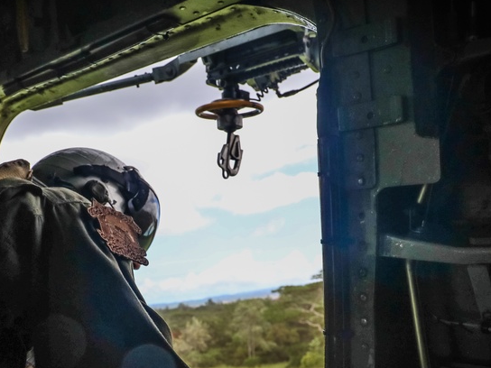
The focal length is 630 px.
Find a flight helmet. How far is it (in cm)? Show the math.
Pixel: (103, 185)
Opposite edges: (47, 155), (158, 215)
Apparent span = √((158 − 47)² + (215 − 155)²) = 126 px
Real span ≈ 26.9 cm
Depth = focal length × real span / apparent span = 630 × 26.9 / 126 = 134.5 cm
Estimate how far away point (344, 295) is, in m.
1.26
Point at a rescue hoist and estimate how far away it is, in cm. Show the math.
Pixel: (230, 124)
Opposite edges: (226, 178), (233, 84)
Apparent span = √((233 − 226)² + (178 − 84)²) = 94 px
Real span ≈ 29.3 cm
Depth = focal length × real span / apparent span = 630 × 29.3 / 94 = 196.4 cm
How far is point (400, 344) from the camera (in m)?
1.28
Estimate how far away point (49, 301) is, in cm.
91.5
